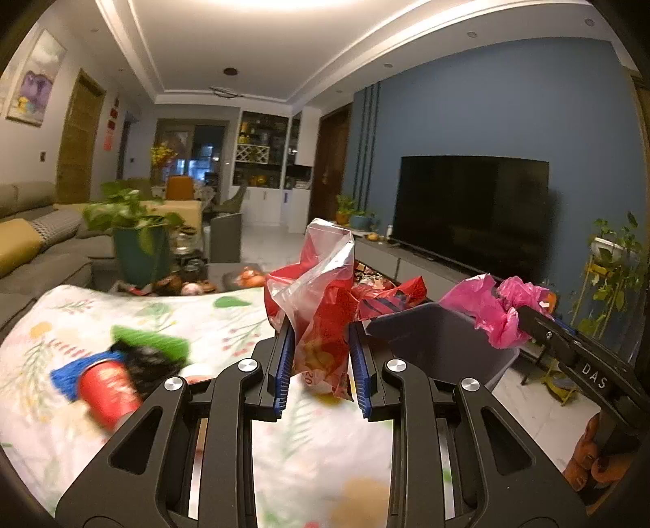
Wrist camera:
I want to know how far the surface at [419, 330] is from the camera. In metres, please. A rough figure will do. About 0.48 metres.
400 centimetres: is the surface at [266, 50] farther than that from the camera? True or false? False.
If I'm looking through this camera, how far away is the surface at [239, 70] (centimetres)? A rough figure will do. About 279 centimetres.
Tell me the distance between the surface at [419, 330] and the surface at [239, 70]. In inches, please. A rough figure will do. About 160 inches.
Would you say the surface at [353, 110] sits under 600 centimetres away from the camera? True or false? True.
